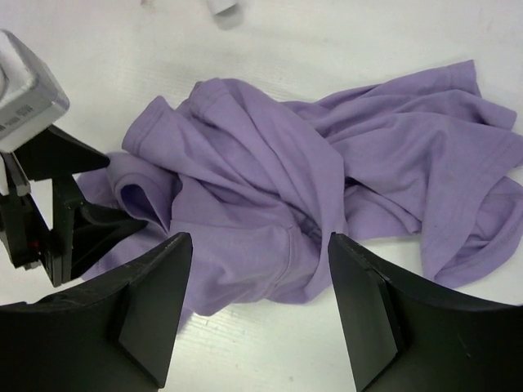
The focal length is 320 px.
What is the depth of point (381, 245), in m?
0.31
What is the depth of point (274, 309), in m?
0.32
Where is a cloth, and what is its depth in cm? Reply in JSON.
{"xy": [407, 155], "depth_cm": 27.8}
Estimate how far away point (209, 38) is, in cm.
33.9
